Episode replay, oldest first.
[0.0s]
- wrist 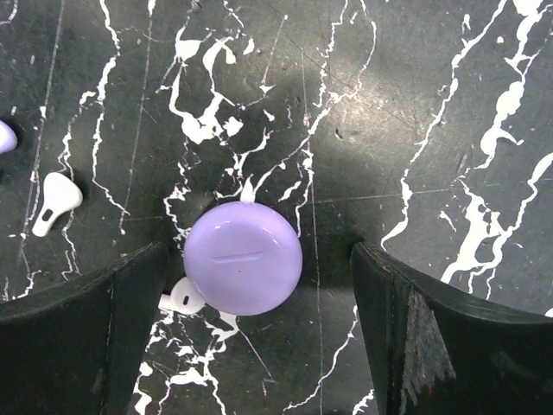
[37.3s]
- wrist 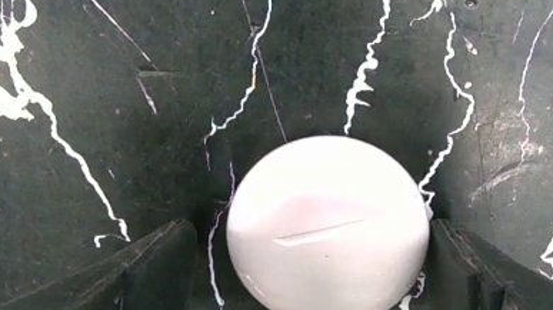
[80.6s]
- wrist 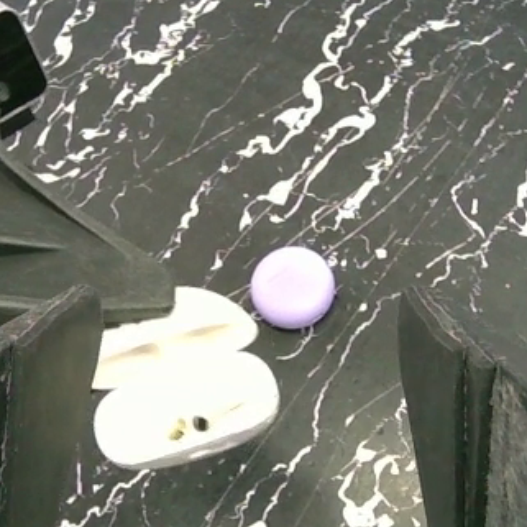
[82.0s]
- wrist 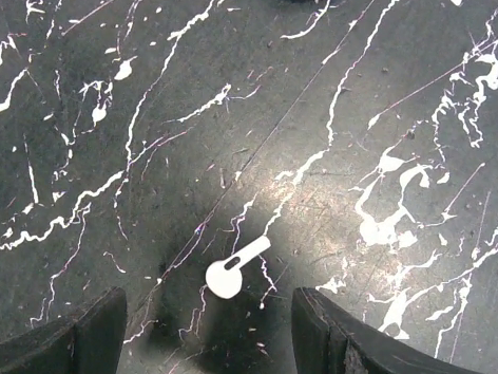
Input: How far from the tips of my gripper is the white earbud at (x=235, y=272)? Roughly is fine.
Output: 0.04 m
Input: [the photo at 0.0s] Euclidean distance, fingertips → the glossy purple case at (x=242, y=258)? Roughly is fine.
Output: 0.02 m
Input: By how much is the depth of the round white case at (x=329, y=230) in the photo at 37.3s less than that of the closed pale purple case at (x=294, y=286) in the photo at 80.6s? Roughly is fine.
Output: 0.24 m
